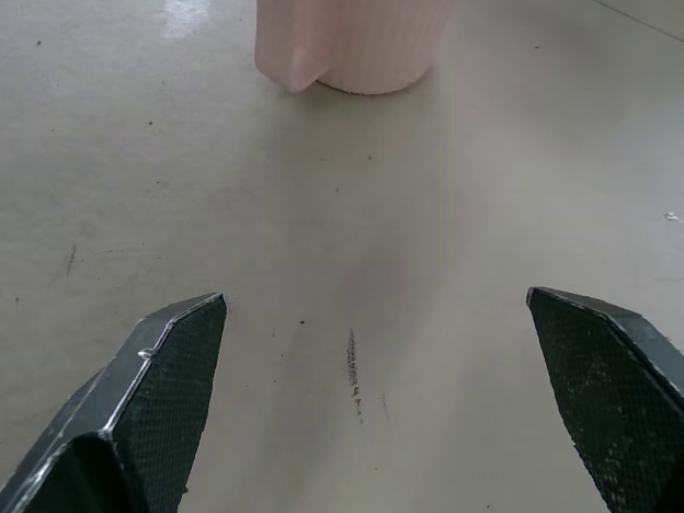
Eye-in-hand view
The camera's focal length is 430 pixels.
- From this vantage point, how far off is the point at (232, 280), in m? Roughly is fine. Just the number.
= 0.14
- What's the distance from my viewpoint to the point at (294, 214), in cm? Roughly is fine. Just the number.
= 15
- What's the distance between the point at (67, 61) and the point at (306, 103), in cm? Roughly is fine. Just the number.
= 10
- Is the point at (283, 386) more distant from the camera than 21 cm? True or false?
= False
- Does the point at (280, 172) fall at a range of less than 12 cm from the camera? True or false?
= False
